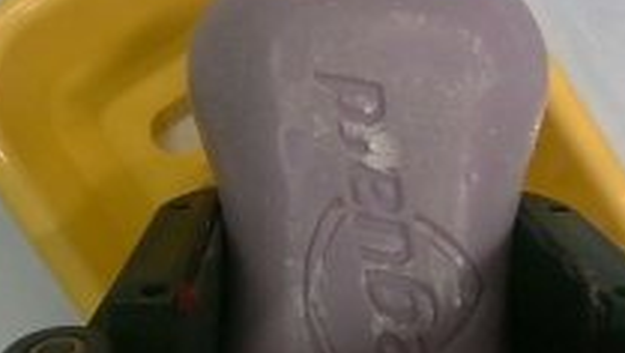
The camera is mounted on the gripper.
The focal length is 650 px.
**Work out how far the spot at pixel (309, 157) is from the camera's viewpoint. Roughly is fine. Write numbers in words.**
Seventy-eight millimetres

**Distance of the spot at pixel (130, 121) relative to the spot at pixel (390, 25)? Roughly is fine. Write numbers in words.**
Seventy millimetres

**Given the spot at pixel (165, 13) and the spot at pixel (393, 121), return the one closer to the camera.**
The spot at pixel (393, 121)

**How far is the spot at pixel (309, 157) from the spot at pixel (393, 121)? Roughly is fine. Write numbers in words.**
Eleven millimetres

**Which of the spot at pixel (360, 100) and the spot at pixel (130, 121) is at the greater distance from the camera?**
The spot at pixel (130, 121)

**How do the spot at pixel (70, 201) and the spot at pixel (390, 25) compare, which is closer to the camera?**
The spot at pixel (390, 25)

**Please compute the straight-line distance between the spot at pixel (360, 100) and the spot at pixel (165, 13). Roughly is fine. Write numbers in words.**
Sixty-three millimetres

